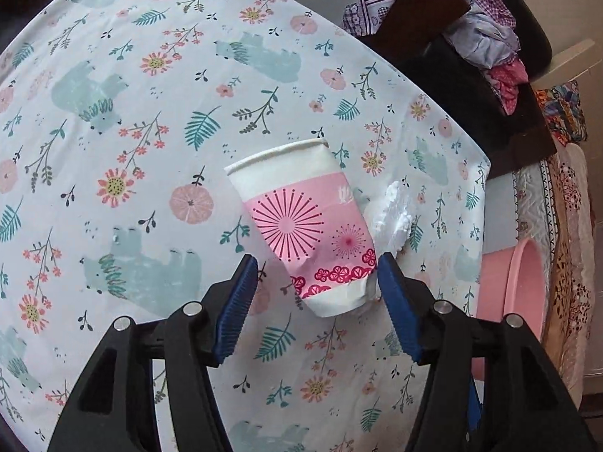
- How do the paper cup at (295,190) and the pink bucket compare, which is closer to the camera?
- The paper cup
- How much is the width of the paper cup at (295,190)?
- Approx. 5cm
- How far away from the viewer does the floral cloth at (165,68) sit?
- Approx. 13cm
